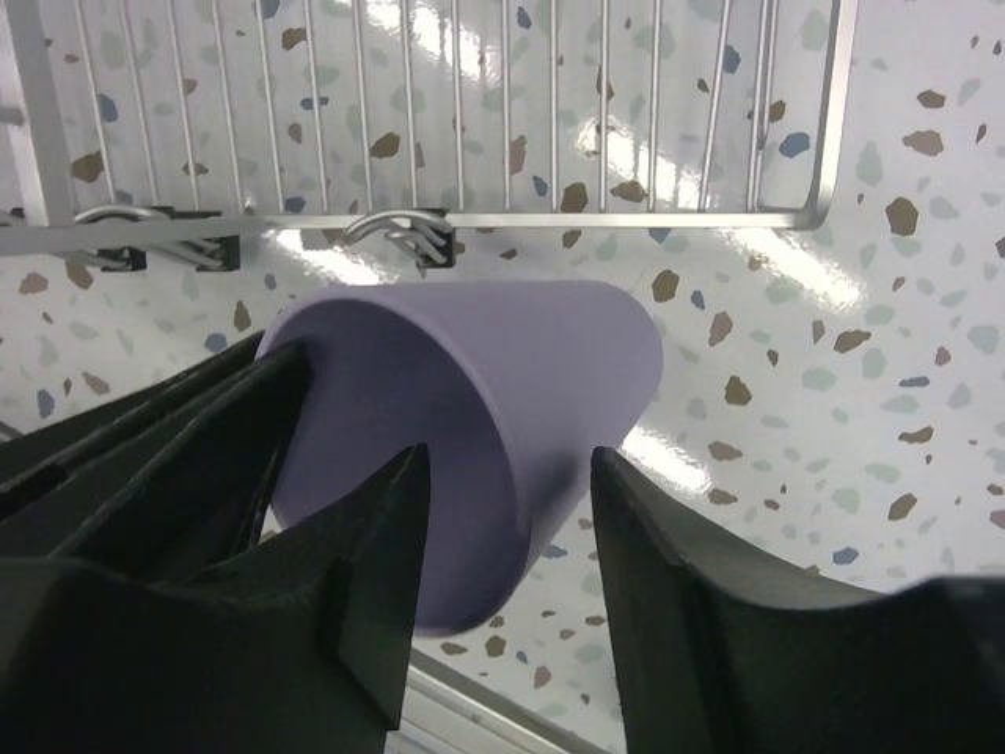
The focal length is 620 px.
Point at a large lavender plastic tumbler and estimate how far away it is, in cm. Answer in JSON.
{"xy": [514, 377], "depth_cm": 13.9}
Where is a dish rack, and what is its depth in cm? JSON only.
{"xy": [193, 234], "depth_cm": 23.0}
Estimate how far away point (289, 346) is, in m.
0.160
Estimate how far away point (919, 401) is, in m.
0.359
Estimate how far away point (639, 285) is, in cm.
35.6
